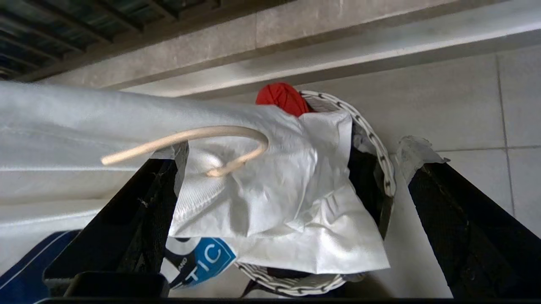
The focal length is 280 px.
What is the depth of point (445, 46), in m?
0.634
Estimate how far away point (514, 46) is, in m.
0.605
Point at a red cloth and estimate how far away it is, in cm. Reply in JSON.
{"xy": [279, 94], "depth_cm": 49.2}
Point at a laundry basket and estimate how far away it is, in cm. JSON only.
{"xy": [316, 284], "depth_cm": 46.7}
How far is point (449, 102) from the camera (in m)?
0.668
